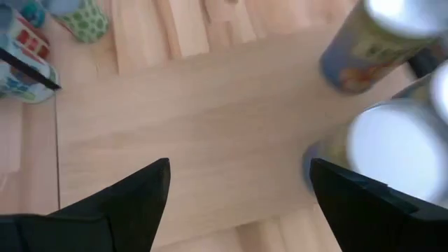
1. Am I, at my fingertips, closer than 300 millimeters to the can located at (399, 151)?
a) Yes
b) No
a) Yes
